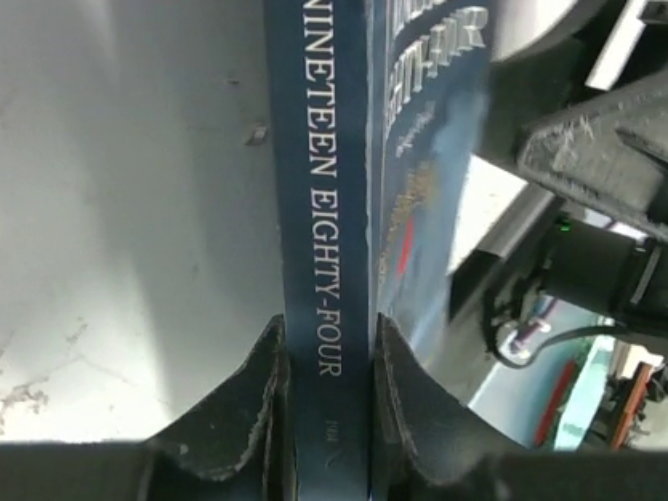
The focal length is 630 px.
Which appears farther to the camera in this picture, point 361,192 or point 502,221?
point 502,221

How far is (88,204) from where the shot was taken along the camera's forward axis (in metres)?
0.141

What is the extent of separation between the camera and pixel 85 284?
0.486 ft

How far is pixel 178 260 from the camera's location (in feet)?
0.562

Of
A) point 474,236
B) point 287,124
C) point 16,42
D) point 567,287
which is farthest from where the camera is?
point 567,287

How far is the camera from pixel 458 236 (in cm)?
34.4

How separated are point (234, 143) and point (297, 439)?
97mm

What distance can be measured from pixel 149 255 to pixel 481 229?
246 millimetres

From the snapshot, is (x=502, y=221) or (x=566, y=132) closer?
(x=566, y=132)

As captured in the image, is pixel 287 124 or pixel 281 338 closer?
pixel 287 124

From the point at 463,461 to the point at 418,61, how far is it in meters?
0.107

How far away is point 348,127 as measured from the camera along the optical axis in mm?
88

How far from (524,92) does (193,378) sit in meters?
0.174

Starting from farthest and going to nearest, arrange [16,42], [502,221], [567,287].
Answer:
[567,287] > [502,221] > [16,42]

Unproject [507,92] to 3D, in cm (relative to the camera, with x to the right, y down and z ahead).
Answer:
(7.1, -6.5, 25.5)

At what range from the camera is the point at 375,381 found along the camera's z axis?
106 millimetres

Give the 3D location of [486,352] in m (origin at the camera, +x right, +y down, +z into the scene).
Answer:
(0.111, 0.075, 0.458)

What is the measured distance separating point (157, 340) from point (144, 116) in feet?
0.208

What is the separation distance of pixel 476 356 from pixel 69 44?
37.2cm

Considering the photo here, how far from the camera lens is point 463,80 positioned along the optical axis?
0.641 ft

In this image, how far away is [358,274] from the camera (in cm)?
10.0

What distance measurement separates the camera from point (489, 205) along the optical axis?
368 mm

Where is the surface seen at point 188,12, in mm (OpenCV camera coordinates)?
(-34, -55, 145)
